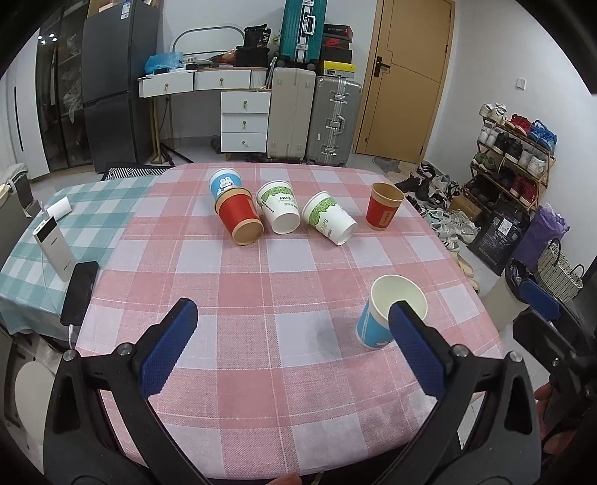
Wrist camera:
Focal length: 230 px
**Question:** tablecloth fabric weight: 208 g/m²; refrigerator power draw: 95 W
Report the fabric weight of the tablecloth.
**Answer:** 208 g/m²

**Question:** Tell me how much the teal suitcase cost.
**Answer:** The photo doesn't show what the teal suitcase cost, so I can't tell.

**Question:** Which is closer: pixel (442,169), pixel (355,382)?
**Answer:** Pixel (355,382)

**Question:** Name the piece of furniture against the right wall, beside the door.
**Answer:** A shoe rack

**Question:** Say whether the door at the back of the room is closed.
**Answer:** Yes, the door at the back is closed.

